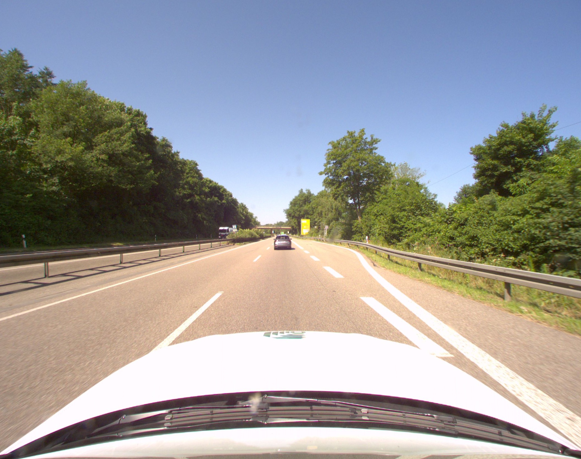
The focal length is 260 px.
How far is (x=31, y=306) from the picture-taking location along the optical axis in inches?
219

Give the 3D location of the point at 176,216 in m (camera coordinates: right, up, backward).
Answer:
(-23.71, 2.71, -52.68)

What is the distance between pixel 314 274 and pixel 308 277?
0.95 m

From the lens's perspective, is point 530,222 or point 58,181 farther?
point 58,181

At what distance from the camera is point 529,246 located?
728 cm

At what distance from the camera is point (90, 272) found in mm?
9822

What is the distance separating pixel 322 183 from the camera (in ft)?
102

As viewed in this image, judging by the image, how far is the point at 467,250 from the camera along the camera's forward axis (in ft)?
29.2

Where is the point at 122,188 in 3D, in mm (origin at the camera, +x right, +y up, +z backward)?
(-19468, 4643, -29266)

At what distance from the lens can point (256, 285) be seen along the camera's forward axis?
774 centimetres

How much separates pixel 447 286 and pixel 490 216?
3756mm

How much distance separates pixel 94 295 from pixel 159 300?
2064 mm

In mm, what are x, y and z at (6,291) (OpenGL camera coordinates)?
(-7610, -1638, -6625)

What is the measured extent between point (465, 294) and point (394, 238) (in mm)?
12716

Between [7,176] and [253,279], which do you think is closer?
[253,279]

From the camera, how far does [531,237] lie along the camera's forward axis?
7453 mm

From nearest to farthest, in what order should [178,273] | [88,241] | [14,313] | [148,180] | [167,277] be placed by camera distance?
1. [14,313]
2. [167,277]
3. [178,273]
4. [88,241]
5. [148,180]

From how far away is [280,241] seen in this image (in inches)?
940

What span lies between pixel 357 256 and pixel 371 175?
55.5 feet

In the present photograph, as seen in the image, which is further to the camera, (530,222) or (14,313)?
(530,222)

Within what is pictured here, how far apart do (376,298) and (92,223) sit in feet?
119

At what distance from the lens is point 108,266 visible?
11.5 meters

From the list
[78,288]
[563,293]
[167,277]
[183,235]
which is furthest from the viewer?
[183,235]
